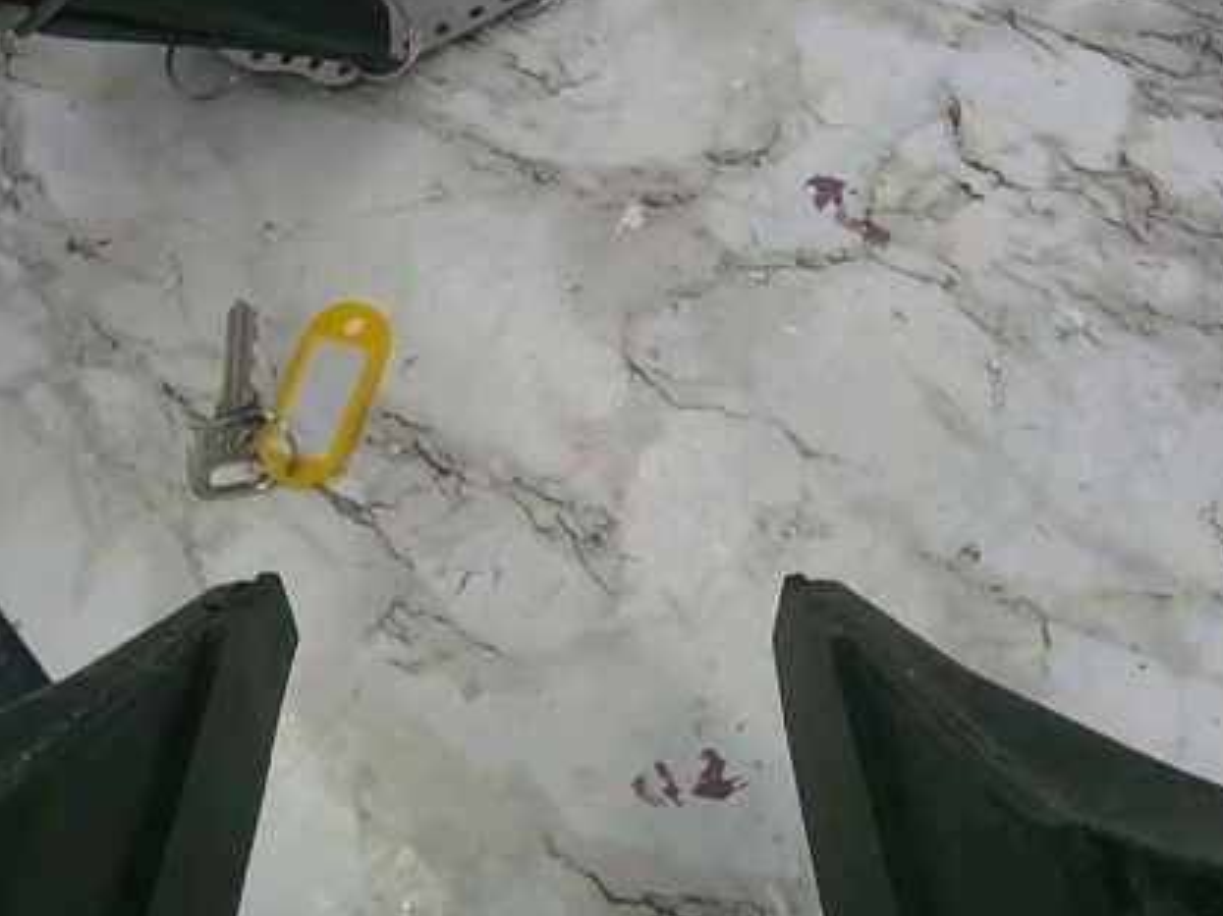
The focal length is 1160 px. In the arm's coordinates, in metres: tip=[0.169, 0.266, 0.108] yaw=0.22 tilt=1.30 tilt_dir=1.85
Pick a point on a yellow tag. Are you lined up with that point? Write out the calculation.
Yellow tag: pixel (313, 425)
Spot straight below the gripper: (649, 744)
Gap right in the image ≈ -0.077 m
Gap up in the image ≈ 0.079 m
Image right, in the arm's axes = (cos(yaw), sin(yaw)) = (cos(0.22), sin(0.22)) = (0.976, 0.218)
Image up, in the arm's axes = (-sin(yaw), cos(yaw)) = (-0.218, 0.976)
Move = gap right × image right + gap up × image up = -0.077 × (0.976, 0.218) + 0.079 × (-0.218, 0.976) = (-0.092, 0.060) m
Goal = tip + move = (0.169, 0.266) + (-0.092, 0.060) = (0.077, 0.326) m
Length of the move = √((-0.092)² + 0.060²) = 0.110 m
Lined up (within 0.02 m)? 0.110 ≥ 0.02, so no
